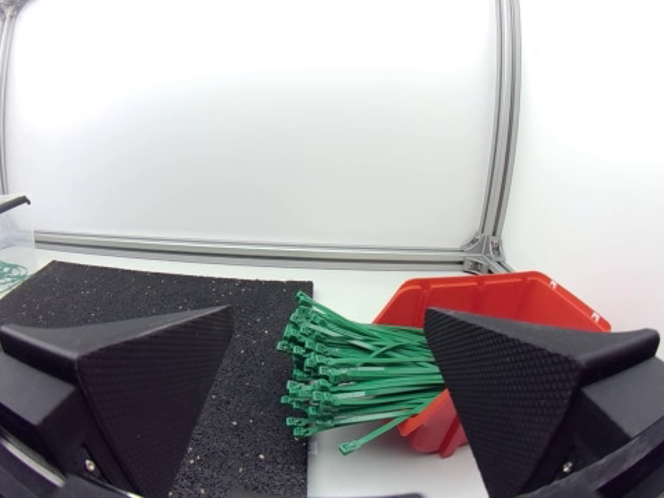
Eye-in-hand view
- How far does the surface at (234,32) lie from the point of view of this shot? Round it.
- 19 inches.
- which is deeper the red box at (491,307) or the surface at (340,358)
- The red box at (491,307).
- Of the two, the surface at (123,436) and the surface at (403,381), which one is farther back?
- The surface at (403,381).
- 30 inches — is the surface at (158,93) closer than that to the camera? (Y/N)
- Y.
